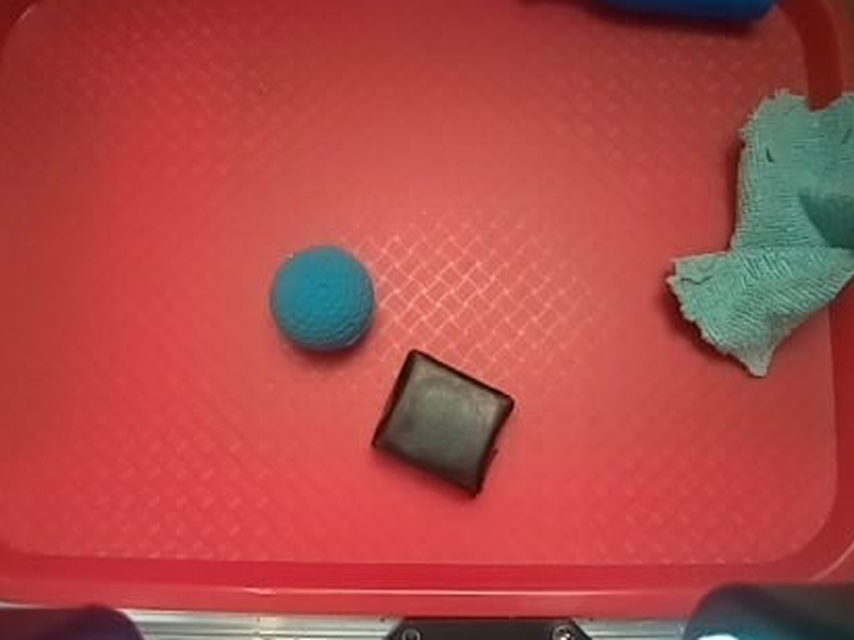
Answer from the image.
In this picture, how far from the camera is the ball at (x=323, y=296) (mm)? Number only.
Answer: 264
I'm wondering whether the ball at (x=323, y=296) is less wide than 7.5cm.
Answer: yep
